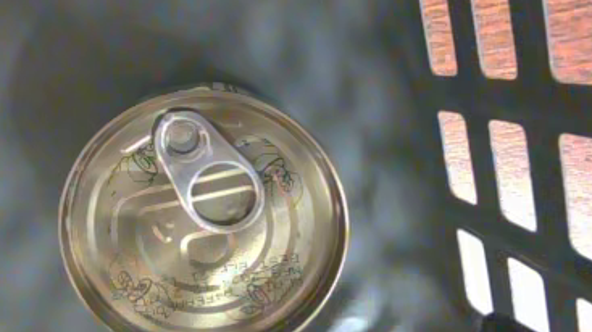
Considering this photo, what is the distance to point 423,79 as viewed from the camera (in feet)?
0.506

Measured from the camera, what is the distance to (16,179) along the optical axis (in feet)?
0.509

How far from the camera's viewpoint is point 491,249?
14.7 centimetres

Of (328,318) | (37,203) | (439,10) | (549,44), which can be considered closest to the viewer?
(549,44)

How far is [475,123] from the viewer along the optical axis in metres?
0.136

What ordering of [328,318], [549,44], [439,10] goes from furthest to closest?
[328,318] > [439,10] > [549,44]

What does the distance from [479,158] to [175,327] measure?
0.314 feet

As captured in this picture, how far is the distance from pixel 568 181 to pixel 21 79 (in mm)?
143

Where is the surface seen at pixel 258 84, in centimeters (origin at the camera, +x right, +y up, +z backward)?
(-1.2, 2.5, -16.0)

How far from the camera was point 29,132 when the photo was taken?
152 millimetres

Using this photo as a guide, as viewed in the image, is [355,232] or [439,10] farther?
[355,232]

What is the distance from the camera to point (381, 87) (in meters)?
0.165

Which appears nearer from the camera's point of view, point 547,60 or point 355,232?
point 547,60

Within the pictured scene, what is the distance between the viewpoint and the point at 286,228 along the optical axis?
0.498 ft

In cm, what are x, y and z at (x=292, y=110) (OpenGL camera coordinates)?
(-0.2, 1.7, -16.4)

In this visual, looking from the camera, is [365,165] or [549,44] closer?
[549,44]

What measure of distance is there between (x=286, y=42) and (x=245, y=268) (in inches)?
2.68

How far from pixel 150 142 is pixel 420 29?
8.0 centimetres

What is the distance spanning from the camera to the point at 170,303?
0.152 m

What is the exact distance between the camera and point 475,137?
138mm

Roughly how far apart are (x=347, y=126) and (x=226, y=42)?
0.149 feet

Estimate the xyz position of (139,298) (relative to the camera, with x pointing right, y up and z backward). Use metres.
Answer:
(-0.046, -0.039, -0.150)

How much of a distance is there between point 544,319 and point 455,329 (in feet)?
0.170
